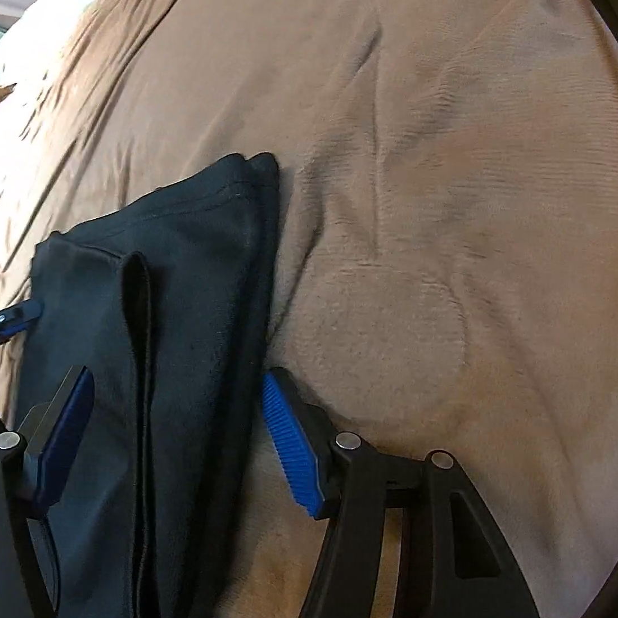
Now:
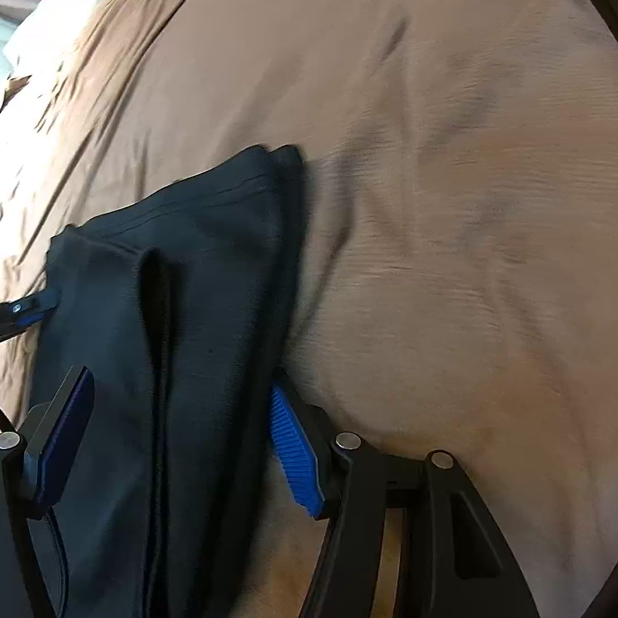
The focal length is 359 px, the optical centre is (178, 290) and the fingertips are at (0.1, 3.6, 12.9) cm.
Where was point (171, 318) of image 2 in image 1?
[153, 321]
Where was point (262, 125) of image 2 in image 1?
[239, 134]
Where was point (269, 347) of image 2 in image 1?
[247, 345]
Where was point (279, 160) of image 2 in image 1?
[254, 167]
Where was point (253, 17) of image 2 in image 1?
[234, 28]
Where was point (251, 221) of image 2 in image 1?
[229, 226]
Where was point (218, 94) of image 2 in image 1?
[199, 104]
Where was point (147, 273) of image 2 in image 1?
[130, 277]
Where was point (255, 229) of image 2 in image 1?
[232, 233]
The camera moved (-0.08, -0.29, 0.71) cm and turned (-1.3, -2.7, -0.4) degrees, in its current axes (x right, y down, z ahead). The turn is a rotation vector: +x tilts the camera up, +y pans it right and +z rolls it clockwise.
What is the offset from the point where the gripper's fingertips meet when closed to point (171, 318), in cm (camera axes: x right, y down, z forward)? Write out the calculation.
Same point in image 1: (153, 321)
Lens distortion: small
Without the rotation = (153, 321) rotated by (1.3, 2.7, 0.4) degrees = (170, 313)
Shift in y = 313 − 318 = -5 px, too small to triangulate
Estimated depth ≈ 14.5 cm
Right of the camera = (x − centre x) × depth / focal length = (171 − 178) × 14.5 / 359 = -0.3 cm
Down from the camera = (y − centre y) × depth / focal length = (318 − 290) × 14.5 / 359 = 1.1 cm
From the fingertips = (right, down, depth) − fingertips = (-0.3, 1.1, 14.5) − (0.1, 3.6, 12.9) = (-0.4, -2.5, 1.6) cm
Between the fingers? no
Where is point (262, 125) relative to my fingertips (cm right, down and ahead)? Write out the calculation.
Same point in image 1: (239, 134)
Lens distortion: too large to triangulate
Estimated depth ≈ 14.7 cm
Right of the camera ≈ 3.8 cm
Down from the camera ≈ -7.5 cm
From the fingertips = (right, down, depth) − fingertips = (3.8, -7.5, 14.7) − (0.1, 3.6, 12.9) = (3.7, -11.1, 1.8) cm
Between the fingers? no
